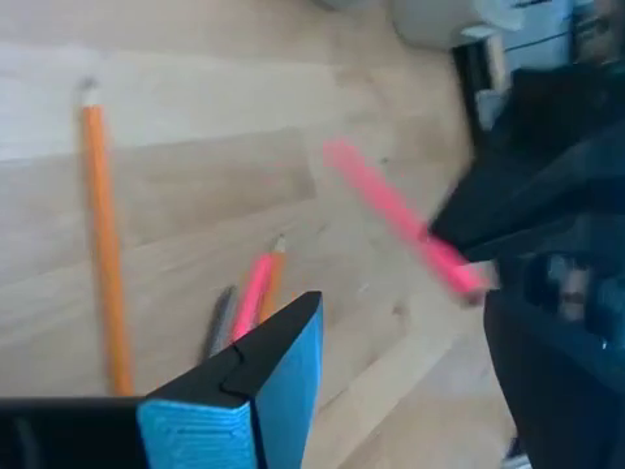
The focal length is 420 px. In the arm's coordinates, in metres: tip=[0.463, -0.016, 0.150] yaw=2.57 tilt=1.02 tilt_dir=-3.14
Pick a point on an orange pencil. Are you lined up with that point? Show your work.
Orange pencil: at (99, 186)
Going straight down, the gripper lands at: (133, 304)
Gap right in the image ~ -0.019 m
Gap up in the image ~ 0.053 m
Image right, in the arm's axes = (cos(yaw), sin(yaw)) = (cos(2.57), sin(2.57)) = (-0.841, 0.541)
Image up, in the arm's axes = (-sin(yaw), cos(yaw)) = (-0.541, -0.841)
Move = gap right * image right + gap up * image up = -0.019 * (-0.841, 0.541) + 0.053 * (-0.541, -0.841) = (-0.013, -0.055) m
Target = tip + move = (0.463, -0.016) + (-0.013, -0.055) = (0.450, -0.071) m
Distance to move = sqrt((-0.013)**2 + (-0.055)**2) = 0.057 m
Lined up (within 0.02 m)? 0.057 >= 0.02, so no
